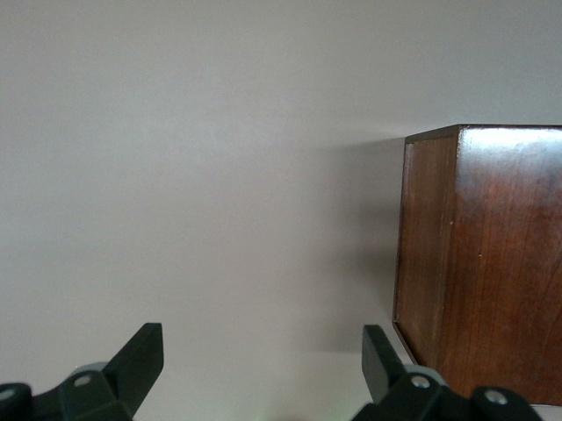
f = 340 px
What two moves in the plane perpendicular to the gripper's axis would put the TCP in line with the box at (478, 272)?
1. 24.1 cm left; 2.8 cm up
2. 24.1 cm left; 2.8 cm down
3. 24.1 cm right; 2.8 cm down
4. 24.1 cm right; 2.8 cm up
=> 3.
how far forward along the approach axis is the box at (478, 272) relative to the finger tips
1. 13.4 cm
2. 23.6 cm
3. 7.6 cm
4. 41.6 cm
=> 2.
